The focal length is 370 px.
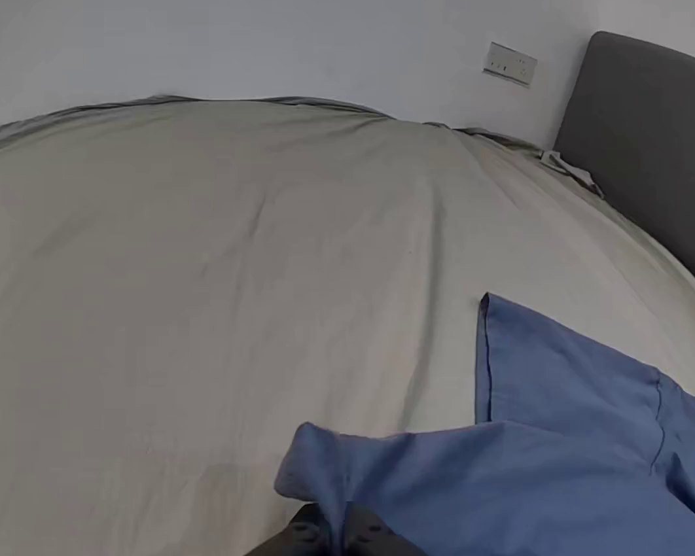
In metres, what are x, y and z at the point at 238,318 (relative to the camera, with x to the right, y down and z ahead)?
(-0.085, 0.030, 0.282)

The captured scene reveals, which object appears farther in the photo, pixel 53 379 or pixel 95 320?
pixel 95 320

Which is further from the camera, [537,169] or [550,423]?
[537,169]

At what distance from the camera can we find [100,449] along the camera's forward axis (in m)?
0.173

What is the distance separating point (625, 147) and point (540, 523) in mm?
1076

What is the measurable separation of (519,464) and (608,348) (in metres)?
0.203

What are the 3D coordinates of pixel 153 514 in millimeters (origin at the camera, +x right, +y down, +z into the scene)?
(-104, 121, 151)

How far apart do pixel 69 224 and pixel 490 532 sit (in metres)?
0.498

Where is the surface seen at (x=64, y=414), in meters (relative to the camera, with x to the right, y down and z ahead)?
(-0.185, 0.080, 0.184)

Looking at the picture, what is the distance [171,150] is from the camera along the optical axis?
57.1cm

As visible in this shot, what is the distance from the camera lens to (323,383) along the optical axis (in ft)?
0.803

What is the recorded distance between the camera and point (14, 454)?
5.97 inches

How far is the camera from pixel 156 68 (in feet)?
2.750

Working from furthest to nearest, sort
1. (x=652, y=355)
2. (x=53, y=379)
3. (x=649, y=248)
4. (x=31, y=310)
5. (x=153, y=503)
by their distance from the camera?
(x=649, y=248)
(x=652, y=355)
(x=31, y=310)
(x=53, y=379)
(x=153, y=503)

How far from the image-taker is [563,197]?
2.443 ft

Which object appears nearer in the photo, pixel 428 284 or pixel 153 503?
pixel 153 503

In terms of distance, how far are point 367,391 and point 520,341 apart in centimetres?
15.9

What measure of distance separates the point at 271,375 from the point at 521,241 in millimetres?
411

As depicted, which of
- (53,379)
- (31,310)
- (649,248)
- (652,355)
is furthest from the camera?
(649,248)

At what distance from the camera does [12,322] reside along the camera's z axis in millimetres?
233

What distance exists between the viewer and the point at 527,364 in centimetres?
28.7

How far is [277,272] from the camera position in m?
0.336

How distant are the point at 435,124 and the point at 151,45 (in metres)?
0.836
